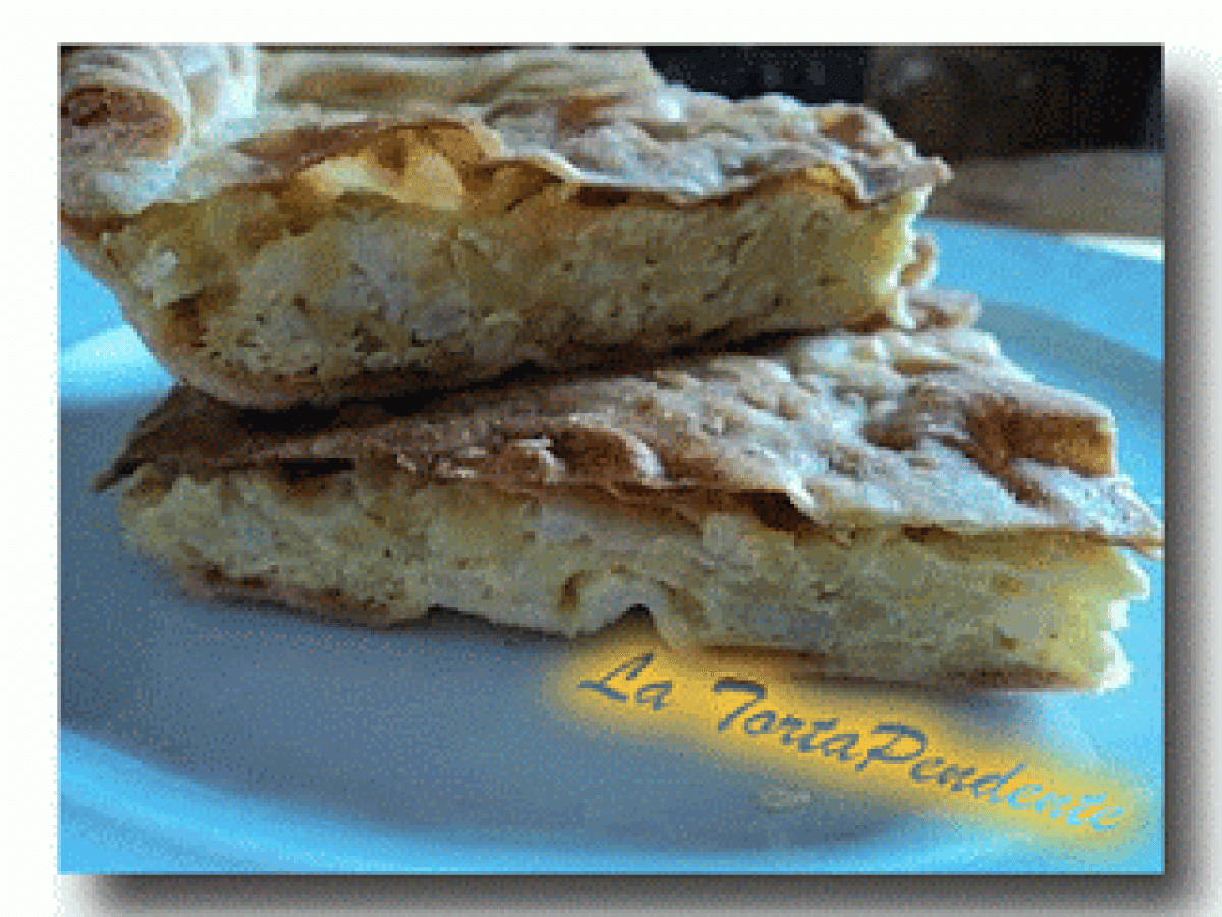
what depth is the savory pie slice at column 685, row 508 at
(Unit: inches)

approx. 10.3 inches

